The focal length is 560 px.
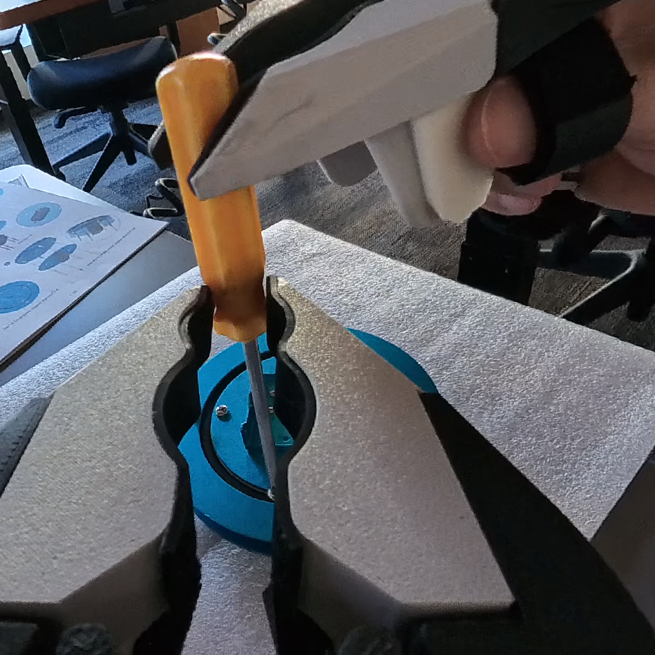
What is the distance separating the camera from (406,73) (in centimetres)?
11.2

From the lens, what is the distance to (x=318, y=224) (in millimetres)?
1792

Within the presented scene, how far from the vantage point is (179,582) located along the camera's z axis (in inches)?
2.90

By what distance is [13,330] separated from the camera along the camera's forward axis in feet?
1.14

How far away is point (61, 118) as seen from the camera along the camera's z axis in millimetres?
1871

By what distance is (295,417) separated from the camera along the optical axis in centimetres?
10.2

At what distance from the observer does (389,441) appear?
0.09 meters

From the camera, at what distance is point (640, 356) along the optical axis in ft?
0.98

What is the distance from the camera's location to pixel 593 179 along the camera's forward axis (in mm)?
200
